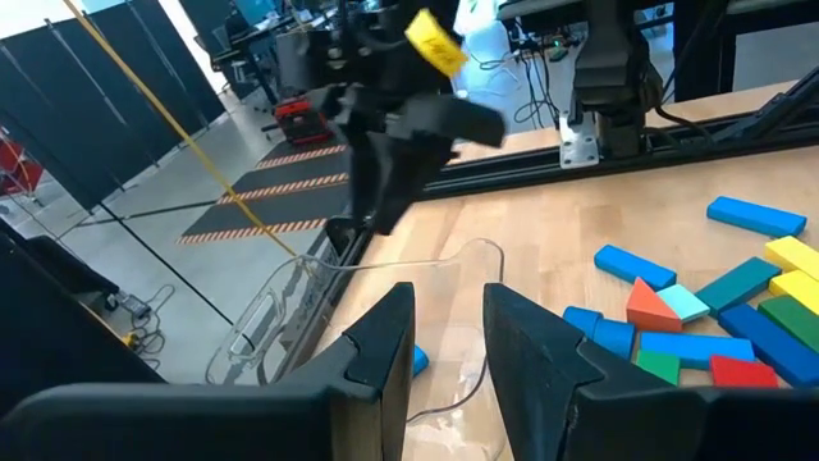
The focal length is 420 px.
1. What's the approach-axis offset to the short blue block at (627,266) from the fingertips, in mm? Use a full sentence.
The short blue block at (627,266) lies ahead of the gripper tips, along the gripper axis, by 275 mm.
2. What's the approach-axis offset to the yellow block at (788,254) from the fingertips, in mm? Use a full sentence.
The yellow block at (788,254) lies ahead of the gripper tips, along the gripper axis, by 234 mm.
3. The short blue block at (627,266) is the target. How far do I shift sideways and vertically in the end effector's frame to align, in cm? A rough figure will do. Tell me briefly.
Move 20 cm to the right and 11 cm down.
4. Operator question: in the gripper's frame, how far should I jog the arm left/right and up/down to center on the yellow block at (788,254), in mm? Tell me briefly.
You'd move 315 mm to the right and 82 mm down.
